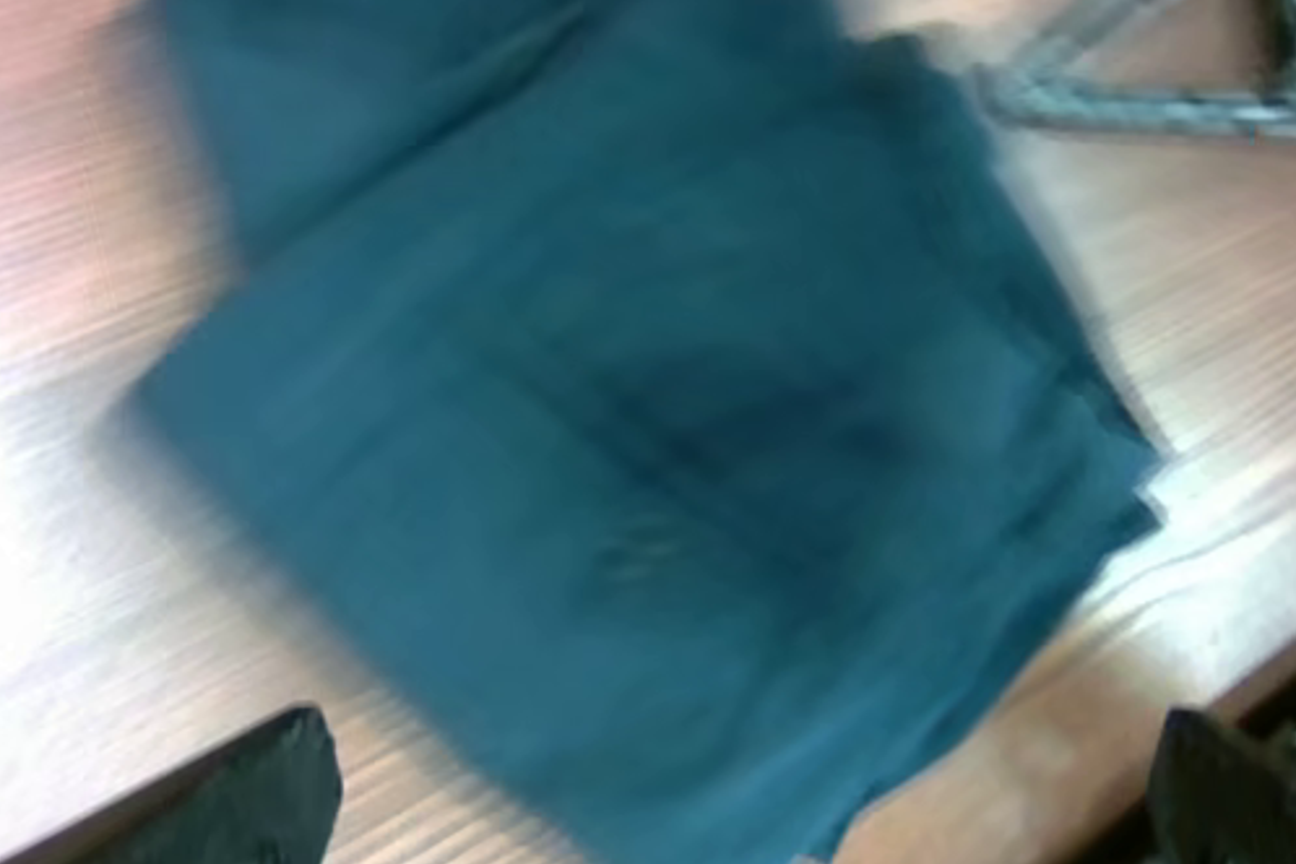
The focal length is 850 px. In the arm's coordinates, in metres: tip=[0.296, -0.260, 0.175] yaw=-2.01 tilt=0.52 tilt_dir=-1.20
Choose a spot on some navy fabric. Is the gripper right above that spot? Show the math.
Navy fabric: pixel (636, 396)
Where the gripper would land: (531, 502)
Error right in the picture ≈ 0.034 m
Error up in the picture ≈ 0.034 m
Picture right, in the arm's axes = (cos(yaw), sin(yaw)) = (cos(-2.01), sin(-2.01)) = (-0.425, -0.905)
Picture up, in the arm's axes = (-sin(yaw), cos(yaw)) = (0.905, -0.425)
Move = error right × picture right + error up × picture up = 0.034 × (-0.425, -0.905) + 0.034 × (0.905, -0.425) = (0.016, -0.045) m
Goal = tip + move = (0.296, -0.260) + (0.016, -0.045) = (0.312, -0.305) m
Distance to move = √(0.016² + (-0.045)²) = 0.048 m
Lined up (within 0.02 m)? 0.048 ≥ 0.02, so no
